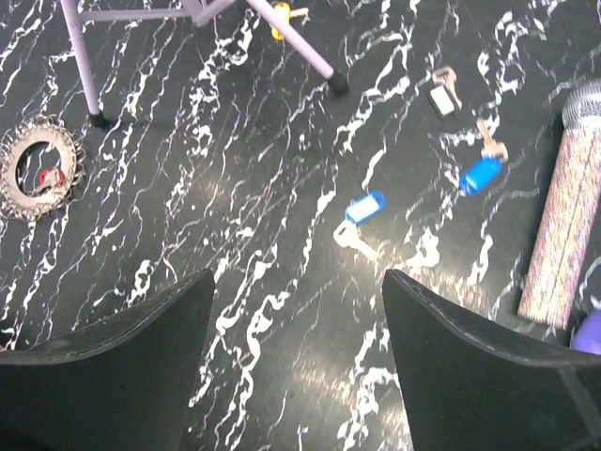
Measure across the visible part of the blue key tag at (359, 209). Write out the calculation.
Actual span ≈ 4.9 cm
Edge pixels: (345, 218), (384, 196)
Span in the image = √((384 − 345)² + (218 − 196)²) = 45 px
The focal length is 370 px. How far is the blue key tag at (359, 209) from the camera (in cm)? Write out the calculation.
Depth = focal length × actual span / span in the image = 370 × 4.9 / 45 = 40.3 cm
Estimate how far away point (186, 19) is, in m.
0.52
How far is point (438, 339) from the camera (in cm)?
9.2
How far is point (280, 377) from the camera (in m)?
0.41
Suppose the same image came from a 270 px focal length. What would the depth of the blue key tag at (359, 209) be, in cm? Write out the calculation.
Depth = focal length × actual span / span in the image = 270 × 4.9 / 45 = 29.4 cm
